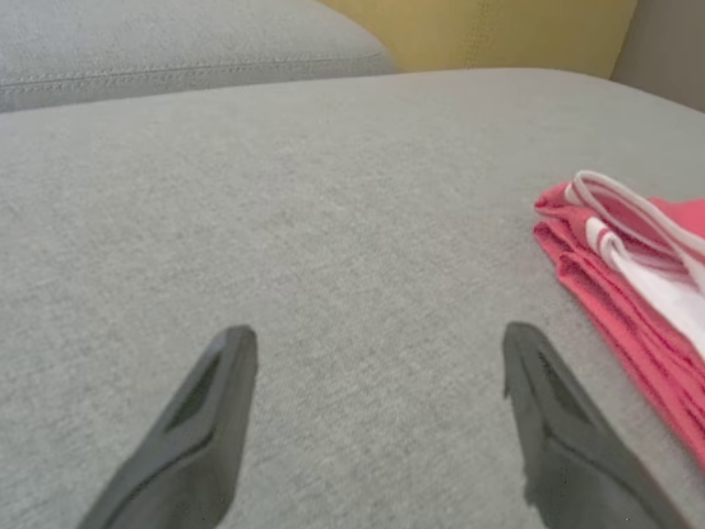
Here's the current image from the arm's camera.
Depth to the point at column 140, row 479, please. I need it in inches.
The camera is 2.9 in from the point at column 140, row 479.
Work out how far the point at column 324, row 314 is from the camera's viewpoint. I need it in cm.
The depth is 18.3 cm.
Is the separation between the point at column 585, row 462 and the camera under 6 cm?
Nope
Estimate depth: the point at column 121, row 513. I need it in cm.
The depth is 6.9 cm.
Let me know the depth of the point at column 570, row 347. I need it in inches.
Approximately 7.6 in.
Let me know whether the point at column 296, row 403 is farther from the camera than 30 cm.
Nope
